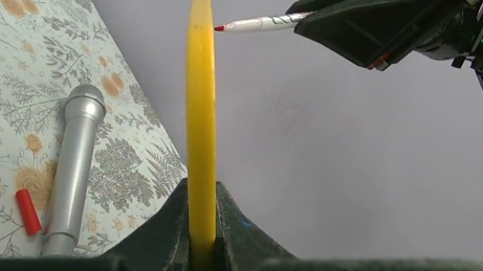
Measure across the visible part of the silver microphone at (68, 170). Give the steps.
Actual size ≈ 3.2 cm
Endpoints: (56, 169), (88, 173)
Size in pixels = √((88 - 56)² + (173 - 169)²) = 32 px
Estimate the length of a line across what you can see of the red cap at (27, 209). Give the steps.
Actual size ≈ 4.2 cm
Endpoints: (20, 189), (35, 233)
Size in pixels = √((35 - 20)² + (233 - 189)²) = 46 px
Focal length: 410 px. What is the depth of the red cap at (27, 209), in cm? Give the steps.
Depth = focal length · actual size / size in pixels = 410 · 4.2 / 46 = 37.4 cm
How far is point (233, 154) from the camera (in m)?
0.755
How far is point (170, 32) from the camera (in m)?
0.757
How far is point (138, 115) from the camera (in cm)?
68.2
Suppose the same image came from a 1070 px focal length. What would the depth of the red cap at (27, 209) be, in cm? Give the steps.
Depth = focal length · actual size / size in pixels = 1070 · 4.2 / 46 = 97.7 cm
